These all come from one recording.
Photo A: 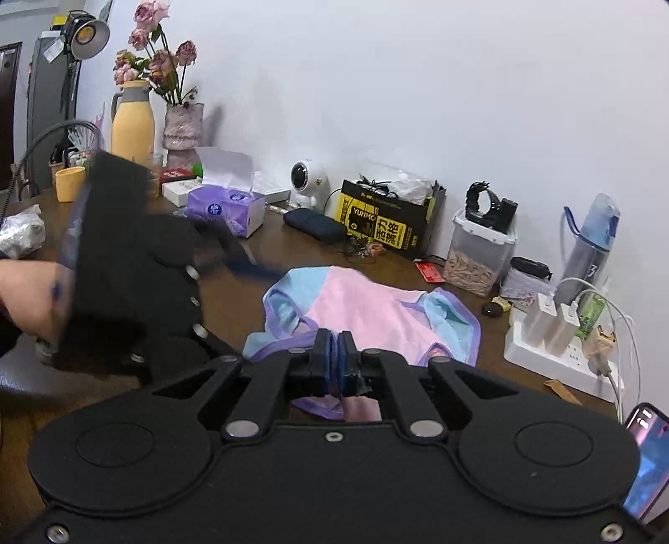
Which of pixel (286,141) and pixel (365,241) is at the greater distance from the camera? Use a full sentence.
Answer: Given pixel (286,141) and pixel (365,241), the farther one from the lens is pixel (286,141).
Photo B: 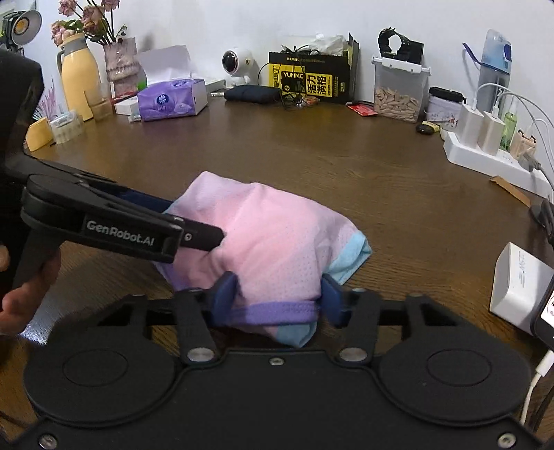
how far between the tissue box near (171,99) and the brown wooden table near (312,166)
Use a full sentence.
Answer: In the real scene, the tissue box near (171,99) and the brown wooden table near (312,166) are separated by 35.1 cm, point to point.
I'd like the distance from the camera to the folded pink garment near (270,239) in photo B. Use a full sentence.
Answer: Looking through the camera, the folded pink garment near (270,239) in photo B is about 15.4 cm away.
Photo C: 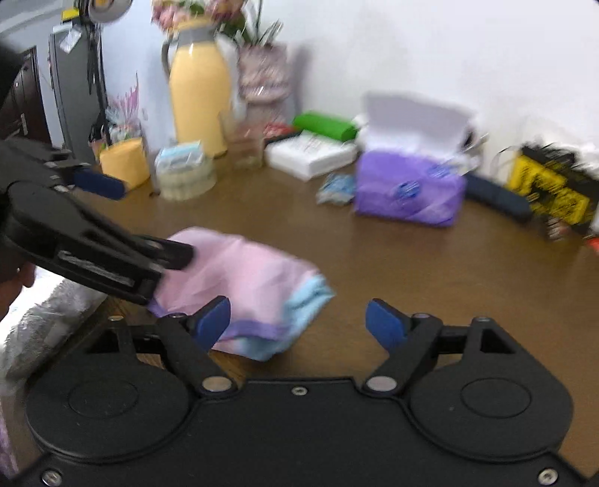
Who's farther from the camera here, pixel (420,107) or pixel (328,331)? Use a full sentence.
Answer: When pixel (420,107) and pixel (328,331) are compared by camera distance, the farther is pixel (420,107).
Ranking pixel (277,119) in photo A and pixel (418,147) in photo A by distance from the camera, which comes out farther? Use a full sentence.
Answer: Depth comparison of pixel (277,119) in photo A and pixel (418,147) in photo A: the farther is pixel (277,119) in photo A.
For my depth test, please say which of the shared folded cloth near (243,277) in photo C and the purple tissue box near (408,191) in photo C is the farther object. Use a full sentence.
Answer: Out of the shared folded cloth near (243,277) in photo C and the purple tissue box near (408,191) in photo C, the one further from the camera is the purple tissue box.
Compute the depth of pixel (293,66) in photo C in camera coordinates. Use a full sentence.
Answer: The depth of pixel (293,66) in photo C is 64.9 cm.
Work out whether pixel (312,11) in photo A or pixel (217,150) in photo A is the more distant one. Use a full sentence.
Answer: Of pixel (312,11) in photo A and pixel (217,150) in photo A, the one sitting further away is pixel (312,11) in photo A.
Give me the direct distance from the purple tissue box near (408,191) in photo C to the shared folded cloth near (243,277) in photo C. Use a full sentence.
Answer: The distance of the purple tissue box near (408,191) in photo C from the shared folded cloth near (243,277) in photo C is about 22.5 cm.
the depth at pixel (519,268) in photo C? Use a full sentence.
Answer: Seen from the camera, pixel (519,268) in photo C lies at a depth of 26.3 cm.
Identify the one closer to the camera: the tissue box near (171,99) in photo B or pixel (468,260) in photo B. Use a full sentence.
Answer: Of the tissue box near (171,99) in photo B and pixel (468,260) in photo B, the shallower in depth is pixel (468,260) in photo B.
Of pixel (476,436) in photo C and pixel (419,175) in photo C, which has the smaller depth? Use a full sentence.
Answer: In the depth comparison of pixel (476,436) in photo C and pixel (419,175) in photo C, the closer one is pixel (476,436) in photo C.
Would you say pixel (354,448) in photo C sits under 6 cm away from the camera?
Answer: yes
